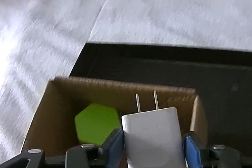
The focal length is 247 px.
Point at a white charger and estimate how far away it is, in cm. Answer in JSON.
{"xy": [155, 146], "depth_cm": 12.4}
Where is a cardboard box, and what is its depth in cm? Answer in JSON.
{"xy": [114, 86], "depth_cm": 22.0}
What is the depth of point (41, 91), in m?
0.36
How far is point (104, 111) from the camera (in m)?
0.25
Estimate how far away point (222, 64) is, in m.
0.32
